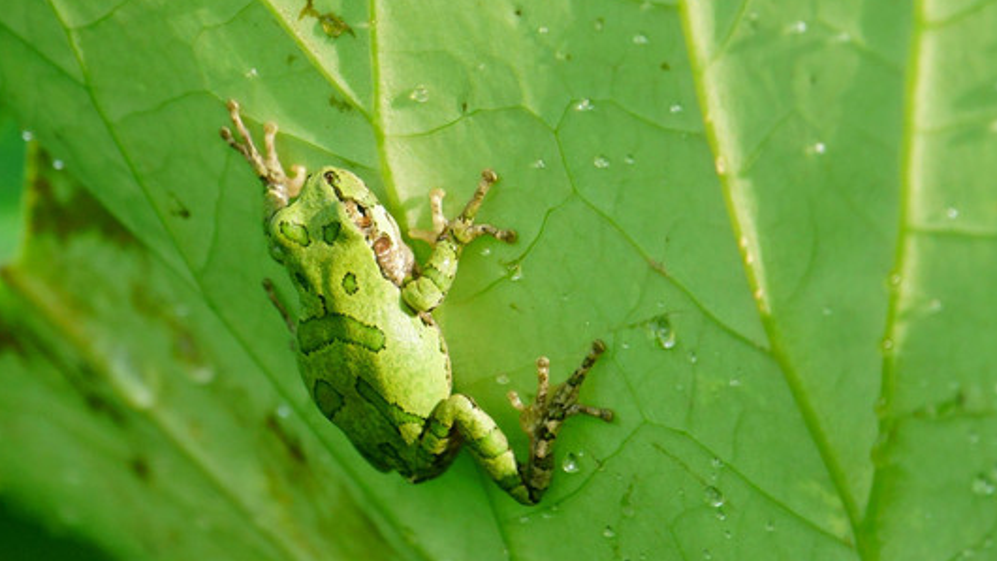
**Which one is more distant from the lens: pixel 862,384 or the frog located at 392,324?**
The frog located at 392,324.

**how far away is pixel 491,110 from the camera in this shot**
0.149 meters.

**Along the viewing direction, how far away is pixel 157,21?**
0.155 meters.

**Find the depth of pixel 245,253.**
0.165 meters.

